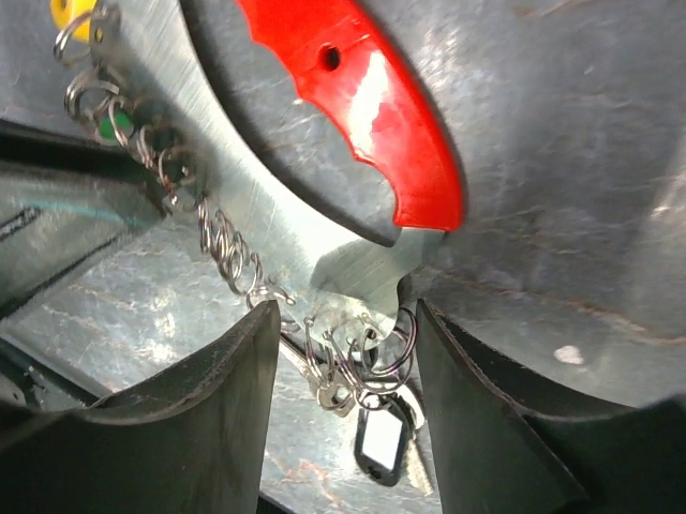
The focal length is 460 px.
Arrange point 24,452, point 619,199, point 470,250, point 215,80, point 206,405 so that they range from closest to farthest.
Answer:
point 24,452
point 206,405
point 619,199
point 470,250
point 215,80

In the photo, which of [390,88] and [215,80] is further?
[215,80]

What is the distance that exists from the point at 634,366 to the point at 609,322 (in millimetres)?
15

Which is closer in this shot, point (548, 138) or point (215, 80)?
point (548, 138)

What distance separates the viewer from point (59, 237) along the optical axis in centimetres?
14.8

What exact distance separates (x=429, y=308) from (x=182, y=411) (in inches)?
3.27

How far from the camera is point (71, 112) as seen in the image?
18.3 centimetres

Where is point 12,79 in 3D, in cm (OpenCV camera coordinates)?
(-15.3, -8.2, 21.5)

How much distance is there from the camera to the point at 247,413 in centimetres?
10.2

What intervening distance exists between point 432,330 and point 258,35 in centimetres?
9.9

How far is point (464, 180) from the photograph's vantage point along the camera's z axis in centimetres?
13.0

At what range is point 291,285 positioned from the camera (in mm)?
174

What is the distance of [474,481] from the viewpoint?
3.10 inches

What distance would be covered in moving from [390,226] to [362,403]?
7.3 centimetres

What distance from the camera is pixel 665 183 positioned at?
4.20 inches

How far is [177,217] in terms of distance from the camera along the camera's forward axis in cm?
19.4

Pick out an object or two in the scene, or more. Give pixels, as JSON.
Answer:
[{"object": "keyring", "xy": [379, 387]}]

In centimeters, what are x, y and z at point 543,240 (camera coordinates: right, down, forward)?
(5.5, -0.5, 12.5)
